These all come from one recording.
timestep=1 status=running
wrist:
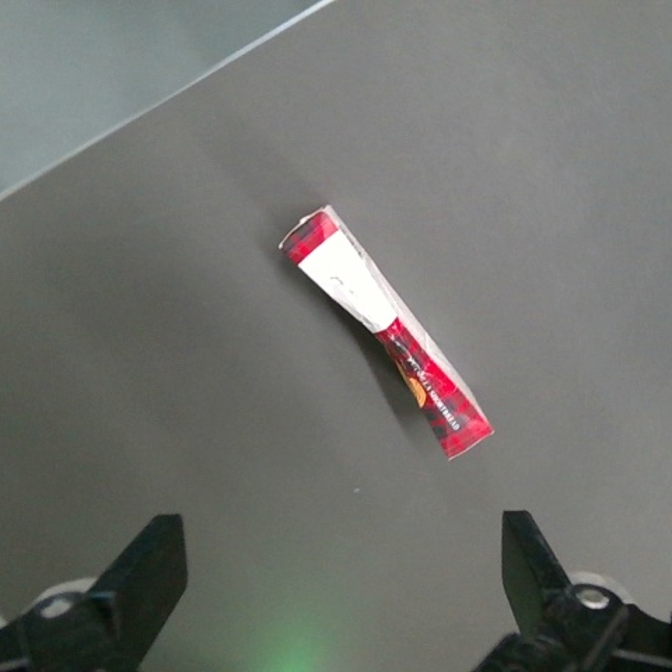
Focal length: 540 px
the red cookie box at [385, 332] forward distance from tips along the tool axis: 23.3 cm
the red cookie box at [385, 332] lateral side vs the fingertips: right
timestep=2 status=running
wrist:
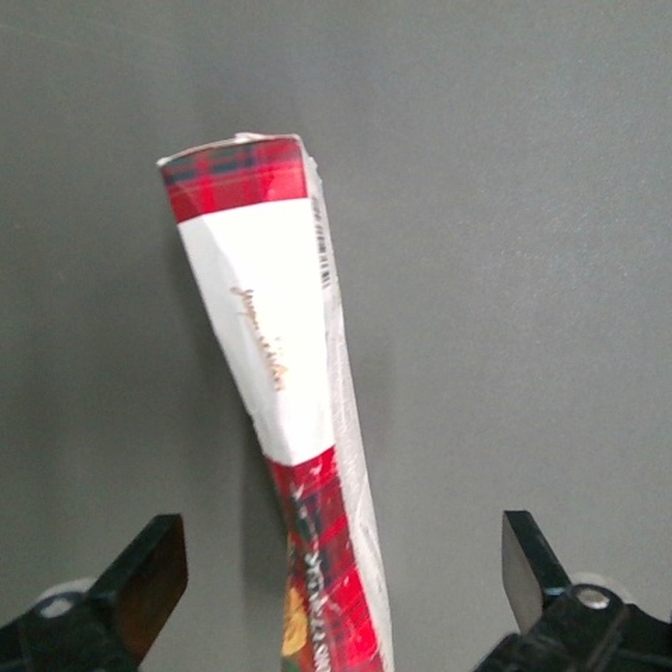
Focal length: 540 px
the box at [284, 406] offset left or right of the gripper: 1.5 cm left
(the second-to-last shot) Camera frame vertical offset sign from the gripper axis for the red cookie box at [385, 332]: up
